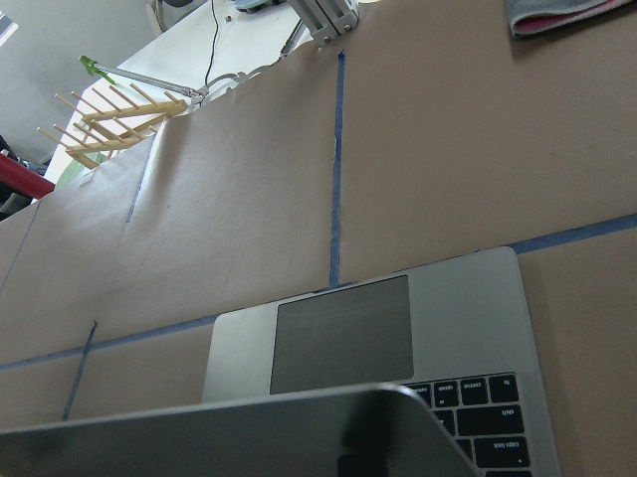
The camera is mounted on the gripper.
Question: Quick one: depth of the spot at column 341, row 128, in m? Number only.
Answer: 0.531

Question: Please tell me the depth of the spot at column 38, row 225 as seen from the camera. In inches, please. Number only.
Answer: 38.5

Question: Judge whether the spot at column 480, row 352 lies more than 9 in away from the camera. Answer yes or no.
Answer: Yes.

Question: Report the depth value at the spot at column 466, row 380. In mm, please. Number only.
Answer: 311

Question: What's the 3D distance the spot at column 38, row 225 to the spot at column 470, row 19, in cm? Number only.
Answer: 92.6

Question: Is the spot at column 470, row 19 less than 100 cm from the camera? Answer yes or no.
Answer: Yes.

